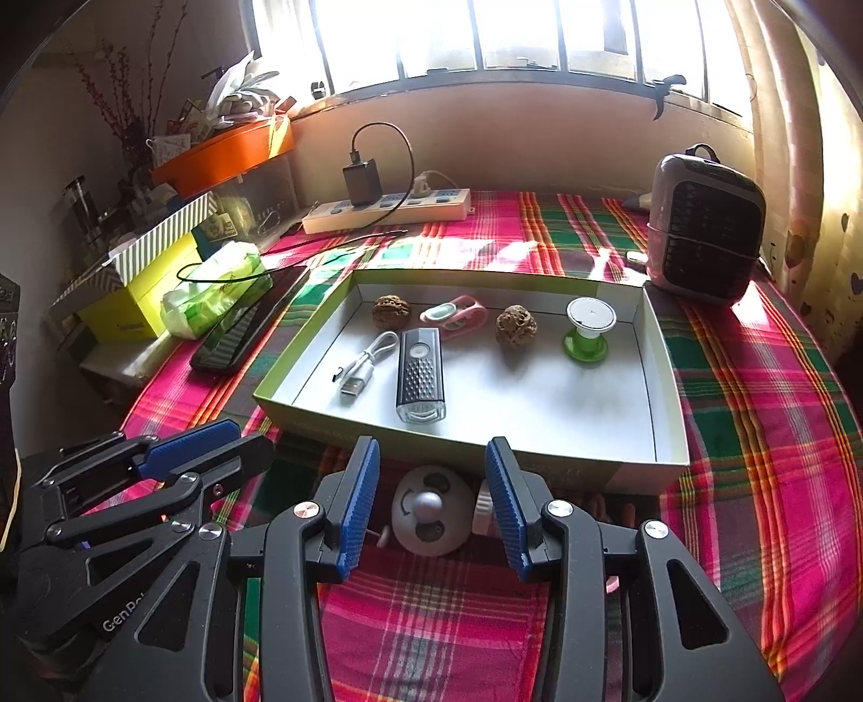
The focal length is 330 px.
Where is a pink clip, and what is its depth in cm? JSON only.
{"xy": [463, 315], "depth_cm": 23.3}
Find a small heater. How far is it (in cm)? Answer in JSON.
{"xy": [702, 267], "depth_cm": 20.7}
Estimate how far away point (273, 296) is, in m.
0.321
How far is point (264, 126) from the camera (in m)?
0.396
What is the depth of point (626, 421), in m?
0.171
